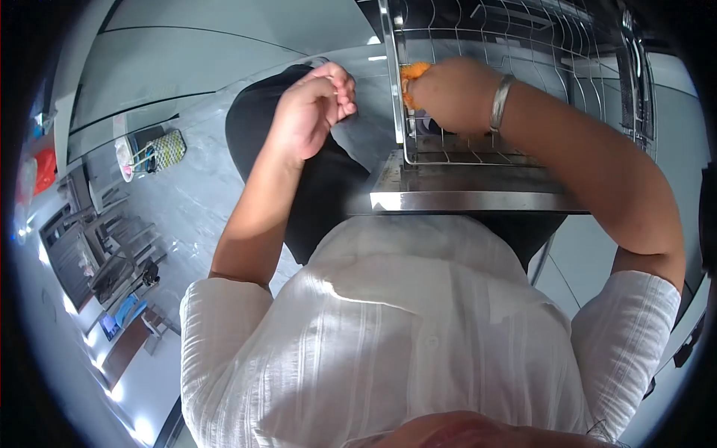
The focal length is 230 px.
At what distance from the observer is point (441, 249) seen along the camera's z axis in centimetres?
23.2

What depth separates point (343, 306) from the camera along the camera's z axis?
14.5cm

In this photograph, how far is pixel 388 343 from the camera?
14.6cm

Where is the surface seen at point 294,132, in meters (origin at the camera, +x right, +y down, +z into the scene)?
(-0.079, -0.095, 0.224)

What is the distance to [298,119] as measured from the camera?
0.216 meters

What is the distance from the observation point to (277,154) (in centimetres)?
23.4

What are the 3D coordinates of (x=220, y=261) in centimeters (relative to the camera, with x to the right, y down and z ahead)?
(-20.6, 5.6, 27.1)

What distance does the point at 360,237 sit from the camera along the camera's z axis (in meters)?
0.250

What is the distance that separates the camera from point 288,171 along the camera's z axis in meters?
0.257

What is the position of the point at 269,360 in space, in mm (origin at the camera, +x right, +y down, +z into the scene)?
(-69, 97, 128)

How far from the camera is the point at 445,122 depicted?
19.9cm

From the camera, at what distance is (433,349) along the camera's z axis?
146 mm
